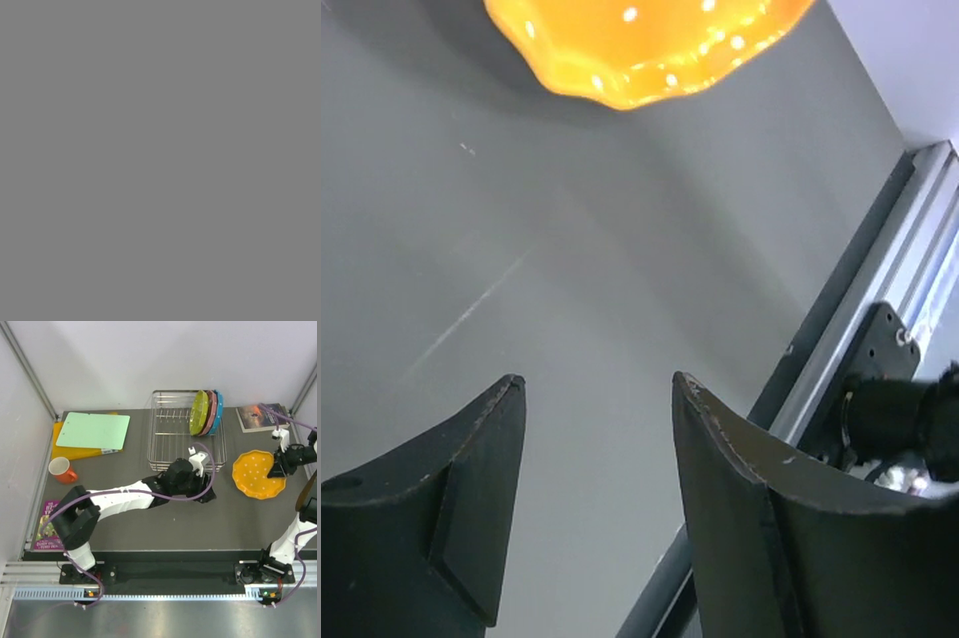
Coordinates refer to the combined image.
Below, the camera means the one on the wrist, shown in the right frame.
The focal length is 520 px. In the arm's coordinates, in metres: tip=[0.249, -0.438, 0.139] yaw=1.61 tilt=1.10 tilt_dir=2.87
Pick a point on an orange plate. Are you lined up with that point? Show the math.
Orange plate: at (647, 45)
Where the gripper would land if lowered vertically: (472, 390)
Offset right in the picture ≈ 0.069 m
Offset up in the picture ≈ 0.174 m
Picture right, in the arm's axes = (cos(yaw), sin(yaw)) = (cos(1.61), sin(1.61)) = (-0.039, 0.999)
Picture up, in the arm's axes = (-sin(yaw), cos(yaw)) = (-0.999, -0.039)
Move = offset right × picture right + offset up × picture up = 0.069 × (-0.039, 0.999) + 0.174 × (-0.999, -0.039) = (-0.177, 0.062) m
Goal = tip + move = (0.249, -0.438) + (-0.177, 0.062) = (0.072, -0.376) m
Distance to move = √((-0.177)² + 0.062²) = 0.188 m
Lined up (within 0.02 m)? 0.188 ≥ 0.02, so no
